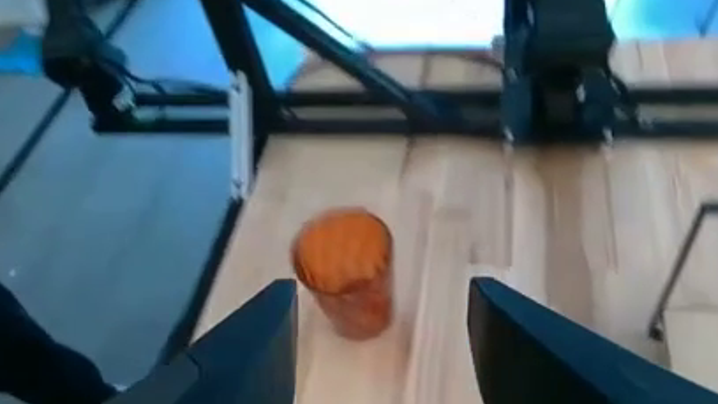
Q: i need the depth for the point at (706, 277)
[inches]
A: 21.6
Q: Does the gap between the lens and the point at (717, 94) exceed 21 in?
A: yes
Q: Find the real distance, not the image one, between the point at (706, 277) and the point at (657, 138). [inches]
A: 7.4
Q: From the camera, how far is the point at (577, 332), in inches?
A: 3.2
Q: Is the point at (94, 90) farther from the camera than the point at (286, 277)?
A: yes
Q: Give me the depth of the point at (394, 87). [inches]
A: 27.1
